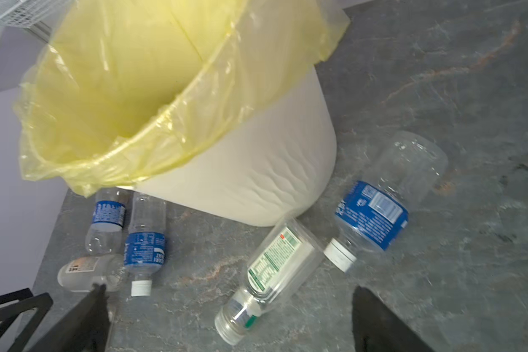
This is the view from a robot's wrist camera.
> How far is the bin @ (257, 170) laterally from where the fingertips are? A rough figure will do. Reply in plain English.
Around 28 millimeters to the right.
> how far forward along the gripper's pointing direction is the bin @ (257, 170) relative to the finger tips
A rough figure will do. Reply in plain English.
I'd say 155 millimeters.
